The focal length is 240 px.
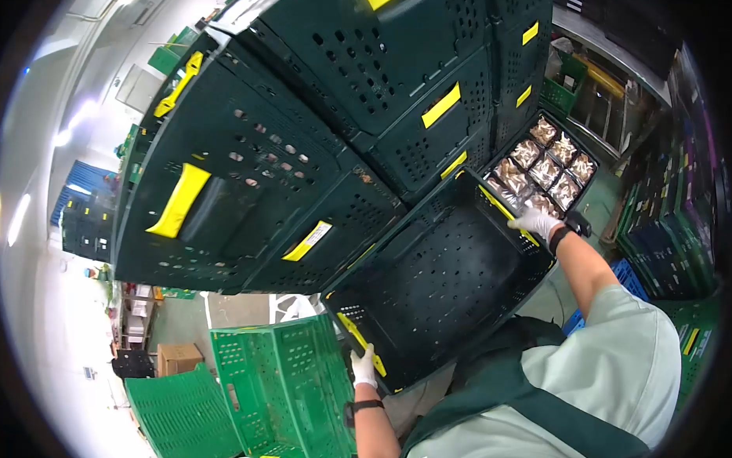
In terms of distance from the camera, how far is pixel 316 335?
74.4cm

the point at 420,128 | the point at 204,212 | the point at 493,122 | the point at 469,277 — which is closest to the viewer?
the point at 204,212

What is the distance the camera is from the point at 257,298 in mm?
1808

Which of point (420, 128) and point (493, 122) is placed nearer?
point (420, 128)

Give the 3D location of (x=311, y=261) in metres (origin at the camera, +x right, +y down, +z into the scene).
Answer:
(-0.129, 0.078, 0.561)

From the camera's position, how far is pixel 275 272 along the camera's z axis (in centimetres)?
50.6

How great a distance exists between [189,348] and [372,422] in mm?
3075

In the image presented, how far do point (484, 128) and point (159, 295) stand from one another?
440.0 cm

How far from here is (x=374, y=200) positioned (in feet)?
1.752

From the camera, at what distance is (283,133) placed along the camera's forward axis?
272mm

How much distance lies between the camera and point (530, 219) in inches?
18.33

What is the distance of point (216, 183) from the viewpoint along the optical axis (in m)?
0.266

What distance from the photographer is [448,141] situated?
0.567 m

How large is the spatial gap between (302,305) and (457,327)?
1104 millimetres

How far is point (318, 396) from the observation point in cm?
63.5

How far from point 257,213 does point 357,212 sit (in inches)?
9.10

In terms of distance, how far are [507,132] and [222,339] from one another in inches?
54.21

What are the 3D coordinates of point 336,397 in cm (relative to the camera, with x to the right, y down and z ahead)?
(-10.3, 59.9, 70.0)

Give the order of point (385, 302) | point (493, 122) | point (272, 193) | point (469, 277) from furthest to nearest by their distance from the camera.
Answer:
point (385, 302)
point (469, 277)
point (493, 122)
point (272, 193)

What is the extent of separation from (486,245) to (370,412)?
27.23 inches

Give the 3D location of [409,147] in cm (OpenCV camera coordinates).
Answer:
(9.0, -16.9, 47.5)

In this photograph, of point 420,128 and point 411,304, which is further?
point 411,304
